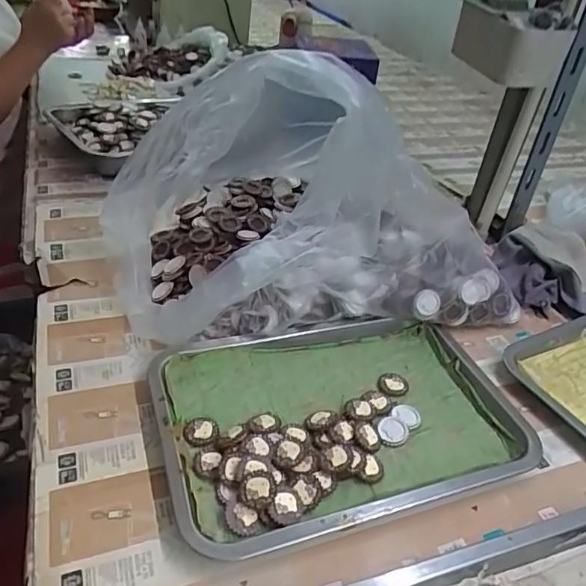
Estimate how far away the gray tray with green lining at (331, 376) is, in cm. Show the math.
Opposite edges: (174, 514), (538, 435)
Physical size ≈ 32.7 cm
Size in the image = √((538 - 174)² + (514 - 435)²) = 372 px
Focal length ≈ 520 px
Depth = focal length · physical size / size in the image = 520 · 32.7 / 372 = 45.7 cm
